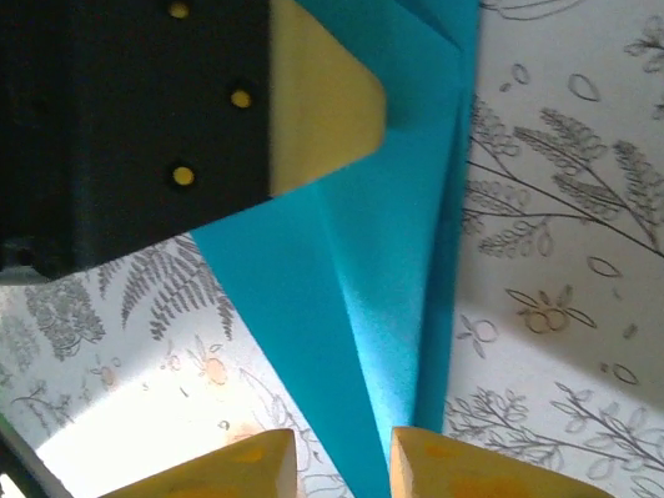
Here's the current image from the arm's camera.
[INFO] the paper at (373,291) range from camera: 132 mm
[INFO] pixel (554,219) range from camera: 105 mm
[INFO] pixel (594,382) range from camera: 106 mm
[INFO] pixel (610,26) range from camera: 94 mm
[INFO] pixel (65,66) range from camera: 77 mm
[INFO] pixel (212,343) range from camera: 180 mm
